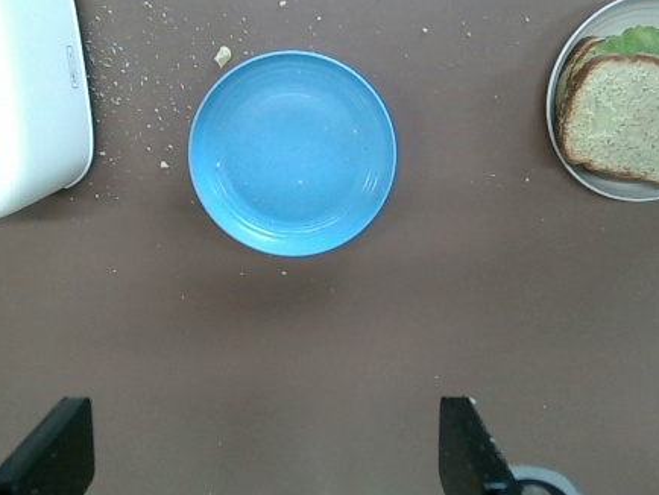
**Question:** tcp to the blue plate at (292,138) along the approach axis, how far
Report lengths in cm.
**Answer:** 41.9 cm

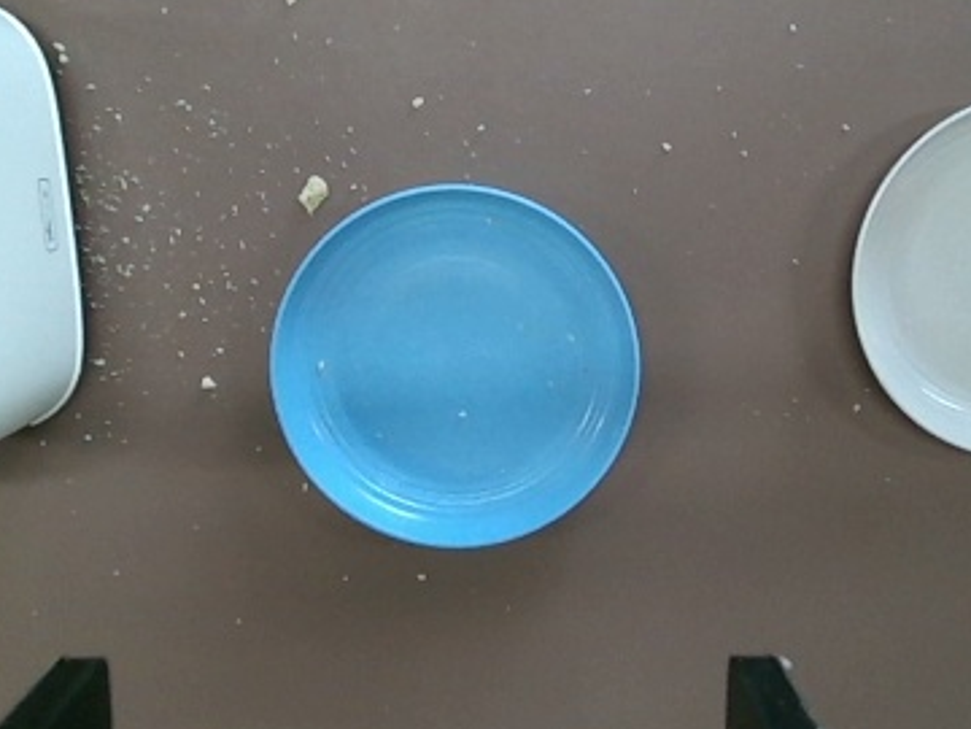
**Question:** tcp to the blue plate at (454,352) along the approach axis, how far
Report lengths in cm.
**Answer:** 41.4 cm

